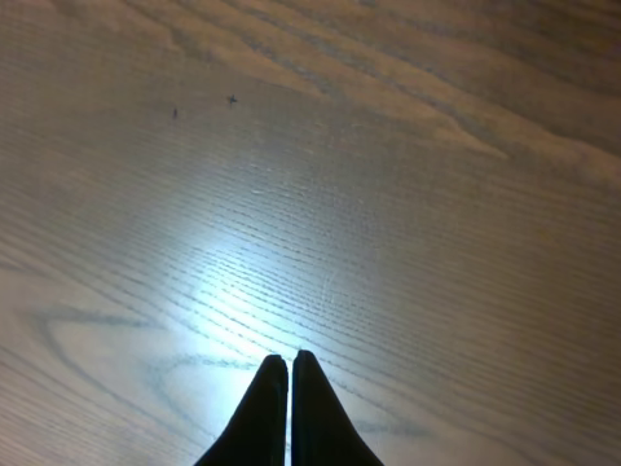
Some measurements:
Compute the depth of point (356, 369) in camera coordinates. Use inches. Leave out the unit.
11.0
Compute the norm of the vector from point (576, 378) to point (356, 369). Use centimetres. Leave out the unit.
13.1
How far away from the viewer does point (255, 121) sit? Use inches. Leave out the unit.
10.0
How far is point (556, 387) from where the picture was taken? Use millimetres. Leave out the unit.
262
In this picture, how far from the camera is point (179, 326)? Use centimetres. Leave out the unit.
29.1
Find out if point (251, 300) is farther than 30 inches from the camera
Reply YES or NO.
NO
